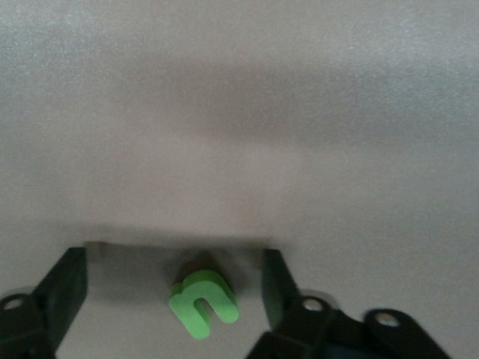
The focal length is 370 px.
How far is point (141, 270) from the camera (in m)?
0.15
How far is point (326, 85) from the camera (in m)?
0.14
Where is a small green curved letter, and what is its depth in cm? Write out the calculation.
Location: (205, 284)
Opposite edges: (179, 319), (228, 288)
Apparent size = sqrt((228 - 179)**2 + (319 - 288)**2) = 58 px
Real size ~ 2.4 cm
Distance from the camera = focal length * real size / apparent size = 370 * 2.4 / 58 = 15.3 cm
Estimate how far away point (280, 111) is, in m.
0.14
